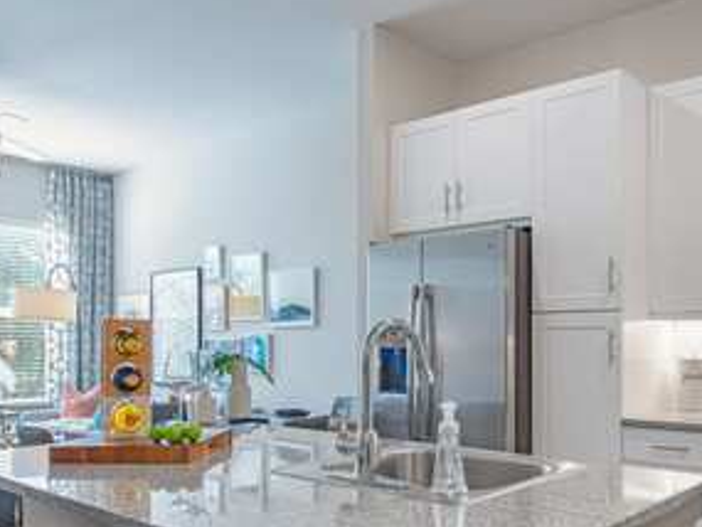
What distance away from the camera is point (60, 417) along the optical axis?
611cm

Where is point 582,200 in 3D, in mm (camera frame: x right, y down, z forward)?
(998, -267, 3198)

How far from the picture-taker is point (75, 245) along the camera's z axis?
7.33 m

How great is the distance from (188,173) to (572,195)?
13.9 feet

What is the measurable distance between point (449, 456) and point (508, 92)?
3.06 metres

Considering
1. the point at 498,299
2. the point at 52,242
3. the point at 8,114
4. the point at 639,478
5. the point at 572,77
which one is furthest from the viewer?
the point at 52,242

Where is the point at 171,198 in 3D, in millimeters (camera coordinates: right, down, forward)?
(-1490, -532, 6944)

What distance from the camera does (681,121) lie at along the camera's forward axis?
316cm

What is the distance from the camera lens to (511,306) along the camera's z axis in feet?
10.7

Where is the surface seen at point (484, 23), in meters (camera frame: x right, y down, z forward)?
(0.70, -1.22, 3.99)

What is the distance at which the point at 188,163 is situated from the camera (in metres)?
6.78

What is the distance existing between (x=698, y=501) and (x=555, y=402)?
161cm

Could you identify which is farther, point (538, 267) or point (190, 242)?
point (190, 242)

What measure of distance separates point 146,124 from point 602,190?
395cm

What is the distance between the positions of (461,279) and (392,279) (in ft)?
1.36

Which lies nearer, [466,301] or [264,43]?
[466,301]

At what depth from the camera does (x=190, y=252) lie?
665 cm

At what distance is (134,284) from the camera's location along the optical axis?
7.32 m

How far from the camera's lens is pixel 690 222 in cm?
308

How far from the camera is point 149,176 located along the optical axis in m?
7.24

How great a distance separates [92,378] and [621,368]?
17.9ft

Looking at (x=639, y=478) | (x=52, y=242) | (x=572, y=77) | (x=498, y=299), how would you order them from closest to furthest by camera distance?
(x=639, y=478) → (x=498, y=299) → (x=572, y=77) → (x=52, y=242)

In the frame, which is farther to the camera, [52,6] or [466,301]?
[52,6]
